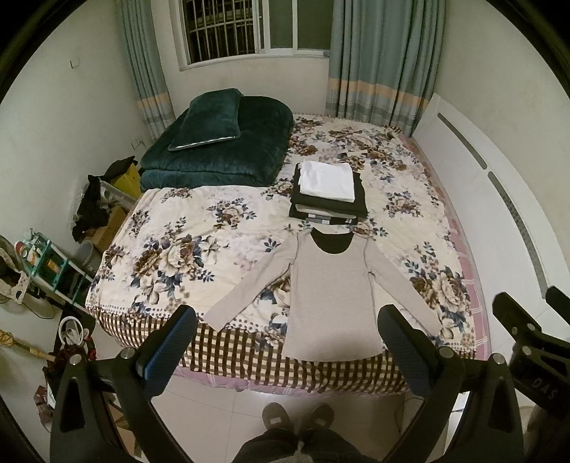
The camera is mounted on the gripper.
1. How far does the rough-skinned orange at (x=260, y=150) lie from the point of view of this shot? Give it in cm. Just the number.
not found
2. what is distance of the bed at (x=249, y=359) to the camera
Give it in cm. Just the number.
57.0
3. which is nearer, point (x=313, y=114) or point (x=296, y=249)
point (x=296, y=249)
